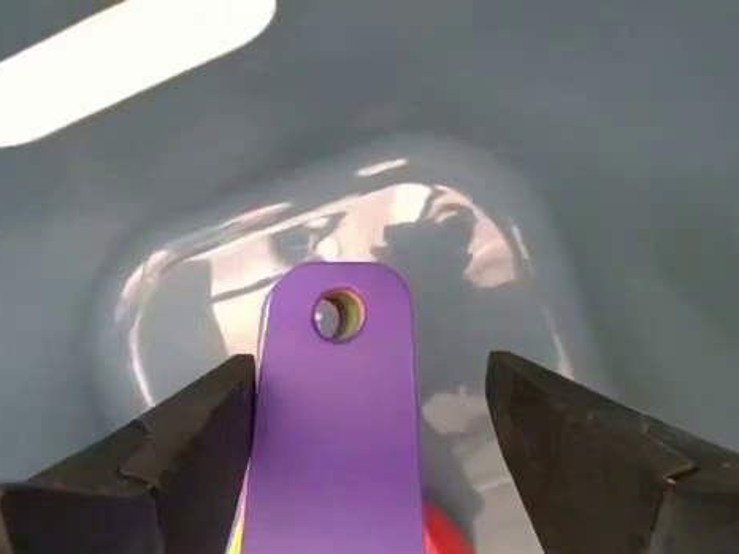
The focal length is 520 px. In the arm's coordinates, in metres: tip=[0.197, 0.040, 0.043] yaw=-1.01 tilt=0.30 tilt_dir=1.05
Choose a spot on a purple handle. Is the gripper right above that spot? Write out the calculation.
Purple handle: pixel (336, 419)
Where the gripper would land: (371, 380)
Error right in the image ≈ -0.006 m
Error up in the image ≈ -0.006 m
Image right, in the arm's axes = (cos(yaw), sin(yaw)) = (cos(-1.01), sin(-1.01)) = (0.532, -0.847)
Image up, in the arm's axes = (-sin(yaw), cos(yaw)) = (0.847, 0.532)
Move = error right · image right + error up · image up = -0.006 · (0.532, -0.847) + (-0.006) · (0.847, 0.532) = (-0.008, 0.002) m
New position = tip + move = (0.197, 0.040) + (-0.008, 0.002) = (0.189, 0.042) m
Distance to move = √((-0.008)² + 0.002²) = 0.008 m
Lined up (within 0.02 m)? 0.008 < 0.02, so yes
